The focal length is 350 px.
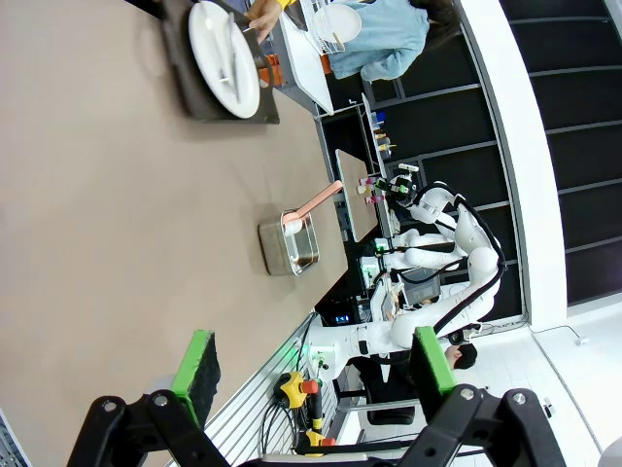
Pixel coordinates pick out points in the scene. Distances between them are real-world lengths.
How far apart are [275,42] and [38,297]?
1.272m

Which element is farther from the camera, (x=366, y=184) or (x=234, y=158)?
(x=366, y=184)

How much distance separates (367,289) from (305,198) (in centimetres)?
134.9

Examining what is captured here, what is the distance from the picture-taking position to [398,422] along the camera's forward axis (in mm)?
2589

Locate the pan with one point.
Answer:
[289,248]

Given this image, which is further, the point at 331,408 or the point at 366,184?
the point at 366,184

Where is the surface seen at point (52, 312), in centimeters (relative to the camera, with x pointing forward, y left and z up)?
(24.9, 22.5, -6.5)

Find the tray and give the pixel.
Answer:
(265, 111)

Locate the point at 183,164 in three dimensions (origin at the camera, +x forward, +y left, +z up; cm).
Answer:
(48.0, 18.2, 10.6)

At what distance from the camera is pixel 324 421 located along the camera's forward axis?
113.8 centimetres

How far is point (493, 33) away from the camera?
12.508 feet

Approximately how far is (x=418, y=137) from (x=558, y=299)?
3071 millimetres

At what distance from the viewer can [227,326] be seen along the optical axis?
1.663ft

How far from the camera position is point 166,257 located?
1.356 feet

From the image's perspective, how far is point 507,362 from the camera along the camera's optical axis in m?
3.618

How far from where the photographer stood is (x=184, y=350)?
404mm

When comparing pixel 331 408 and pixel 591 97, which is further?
pixel 591 97

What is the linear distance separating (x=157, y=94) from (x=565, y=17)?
5.685 m

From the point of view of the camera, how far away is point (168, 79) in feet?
1.534
